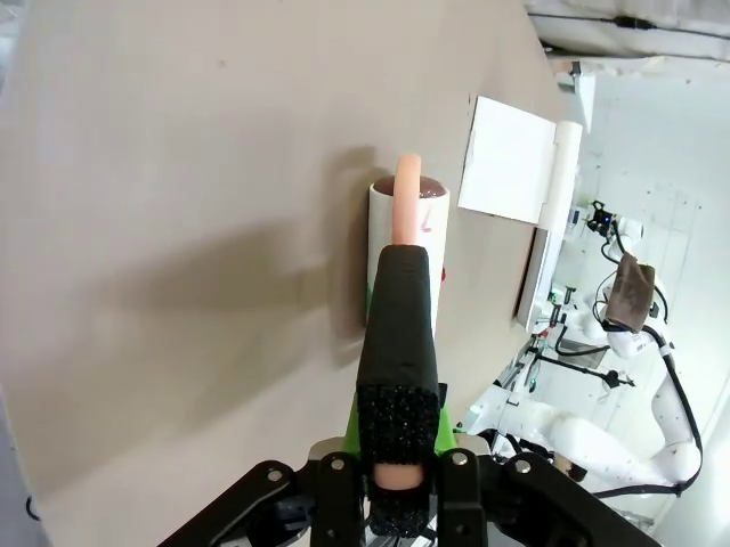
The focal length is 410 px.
What's the camera-distance offset of the spot at pixel 651,215 beyond the spot at pixel 155,253?
About 287.4 centimeters
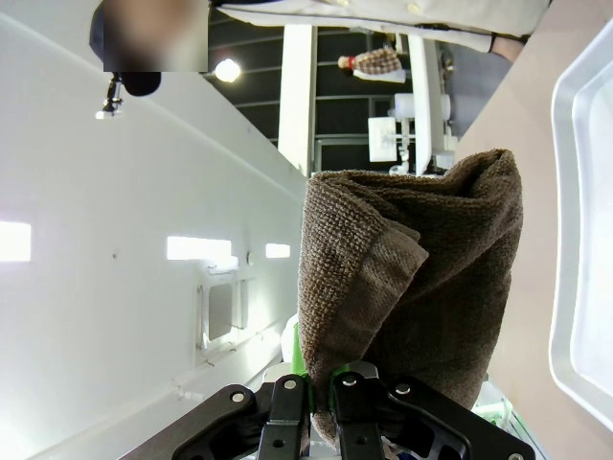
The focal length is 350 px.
What's the camera-distance offset of the spot at pixel 371,71 beyond the spot at pixel 314,260?
About 465.6 centimeters
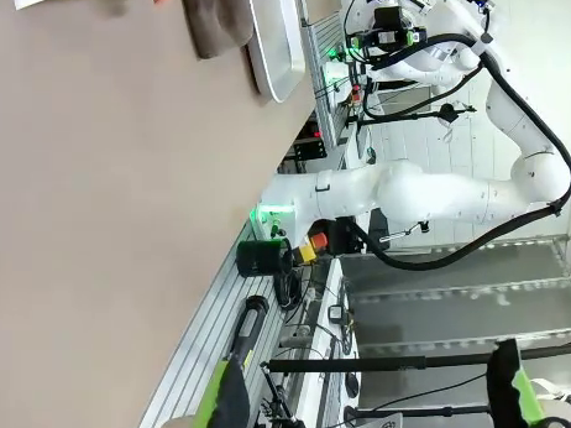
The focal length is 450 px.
What's the camera-distance offset of the spot at pixel 339,245 beyond the spot at pixel 33,417?
About 114.7 centimeters
